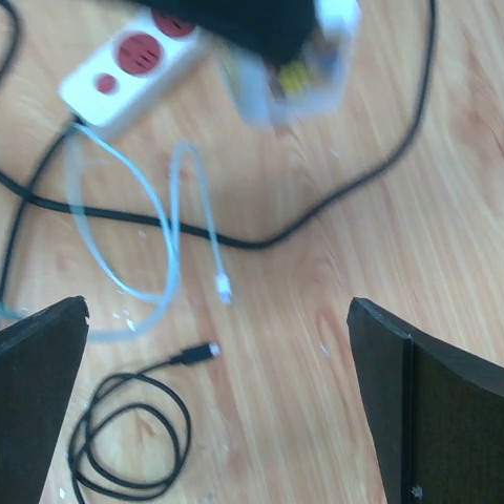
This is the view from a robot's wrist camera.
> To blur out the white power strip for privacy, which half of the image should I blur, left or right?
Left.
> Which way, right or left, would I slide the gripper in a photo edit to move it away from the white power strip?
Right.
